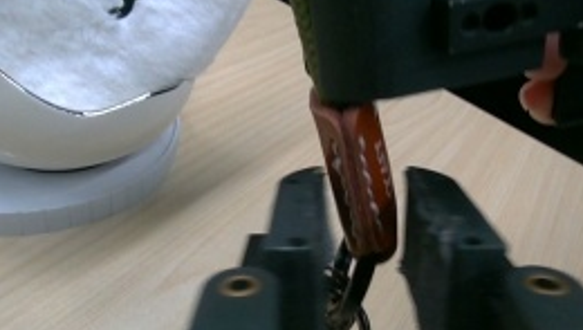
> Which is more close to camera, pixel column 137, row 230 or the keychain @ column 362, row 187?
the keychain @ column 362, row 187
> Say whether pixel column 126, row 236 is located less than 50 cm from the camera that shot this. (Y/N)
Y
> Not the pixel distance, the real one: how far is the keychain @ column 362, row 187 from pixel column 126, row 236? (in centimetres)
roughly 18.6 cm
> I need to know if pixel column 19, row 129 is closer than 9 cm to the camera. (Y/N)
N
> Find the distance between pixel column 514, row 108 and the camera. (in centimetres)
roughly 50.0 cm
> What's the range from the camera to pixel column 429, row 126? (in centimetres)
roughly 41.8 cm
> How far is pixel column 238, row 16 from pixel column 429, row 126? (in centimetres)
roughly 22.9 cm
